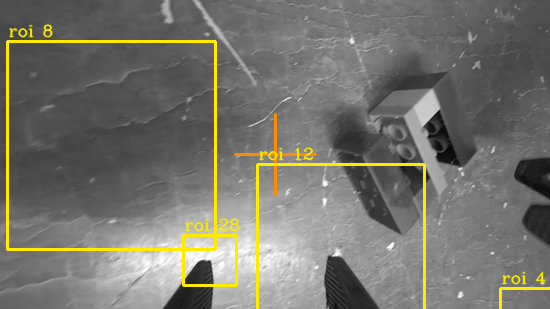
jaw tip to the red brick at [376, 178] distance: 90 millimetres
